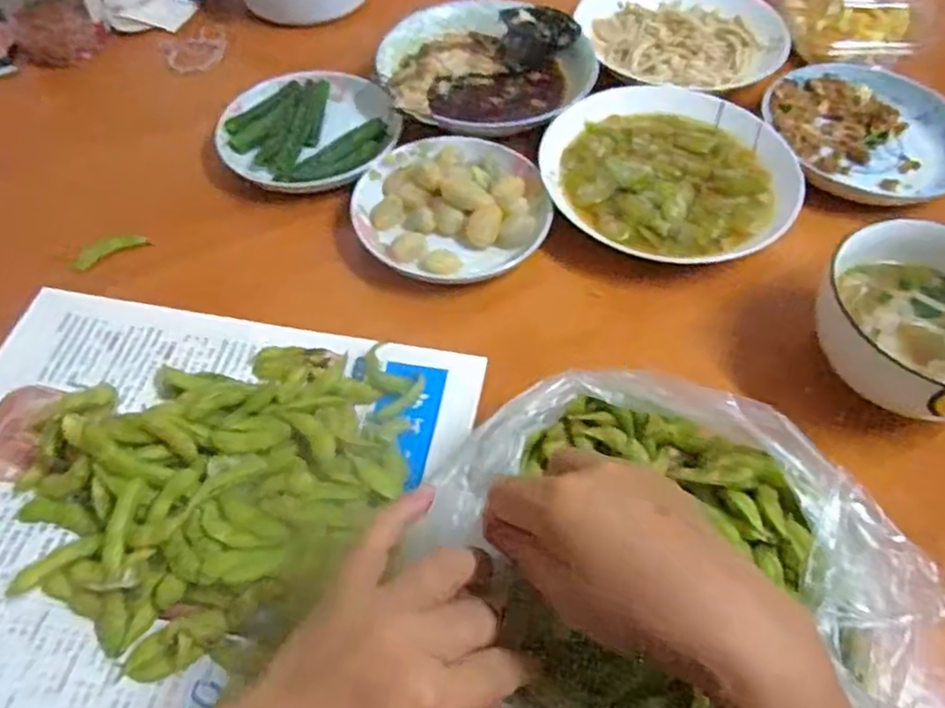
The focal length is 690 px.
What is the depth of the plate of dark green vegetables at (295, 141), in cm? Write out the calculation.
Edges: (216, 154), (398, 112)
Physical size ≈ 16.3 cm
Size in the image = √((398 - 216)² + (154 - 112)²) = 187 px
Depth = focal length × physical size / size in the image = 690 × 16.3 / 187 = 60.1 cm
